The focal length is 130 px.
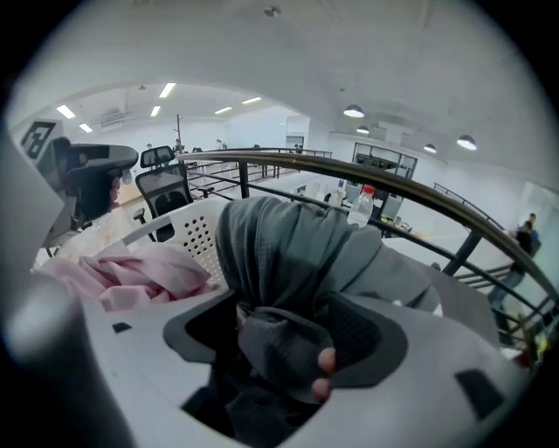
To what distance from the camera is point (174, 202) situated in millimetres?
1129

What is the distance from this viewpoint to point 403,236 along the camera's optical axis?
497 mm

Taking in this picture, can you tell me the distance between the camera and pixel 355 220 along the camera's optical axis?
37.3 cm

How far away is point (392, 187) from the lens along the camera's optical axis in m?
0.436

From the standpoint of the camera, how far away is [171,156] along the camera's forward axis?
1.008m

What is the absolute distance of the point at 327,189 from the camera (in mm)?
7652

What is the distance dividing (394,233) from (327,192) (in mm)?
7875

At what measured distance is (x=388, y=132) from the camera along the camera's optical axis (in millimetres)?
3782

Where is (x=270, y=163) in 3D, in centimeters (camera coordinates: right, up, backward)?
(-6.3, 37.7, -73.8)

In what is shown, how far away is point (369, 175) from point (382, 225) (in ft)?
0.822

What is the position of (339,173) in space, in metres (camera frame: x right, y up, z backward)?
(0.266, 0.242, -0.551)

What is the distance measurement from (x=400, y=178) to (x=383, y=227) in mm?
238

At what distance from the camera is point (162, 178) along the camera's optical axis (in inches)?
39.83

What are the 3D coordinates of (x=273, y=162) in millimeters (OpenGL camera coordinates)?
(-41, 372, -717)

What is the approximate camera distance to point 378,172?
17.83 inches
